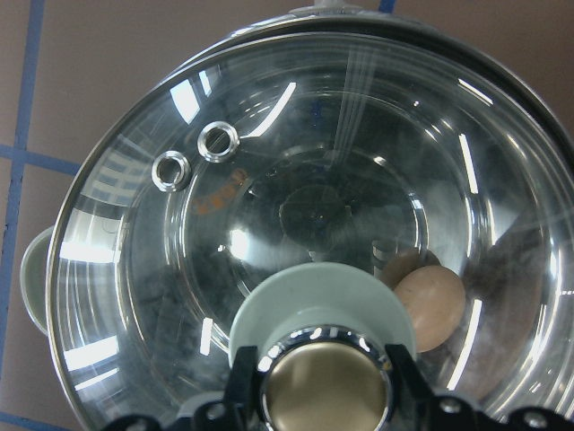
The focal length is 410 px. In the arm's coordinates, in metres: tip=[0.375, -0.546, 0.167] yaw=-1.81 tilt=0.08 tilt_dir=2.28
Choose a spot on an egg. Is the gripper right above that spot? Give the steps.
Egg: pixel (431, 292)
Where the gripper would land: (320, 368)
Offset right in the image ≈ 0.070 m
Offset up in the image ≈ -0.005 m (as if seen from straight overhead; perspective puts the point's pixel above the landing spot)
Image right, in the arm's axes = (cos(yaw), sin(yaw)) = (cos(-1.81), sin(-1.81)) = (-0.237, -0.972)
Image up, in the arm's axes = (-sin(yaw), cos(yaw)) = (0.972, -0.237)
Move = offset right × image right + offset up × image up = 0.070 × (-0.237, -0.972) + (-0.005) × (0.972, -0.237) = (-0.021, -0.067) m
Goal = tip + move = (0.375, -0.546) + (-0.021, -0.067) = (0.354, -0.613) m
Distance to move = √((-0.021)² + (-0.067)²) = 0.070 m
Lined up (within 0.02 m)? 0.070 ≥ 0.02, so no
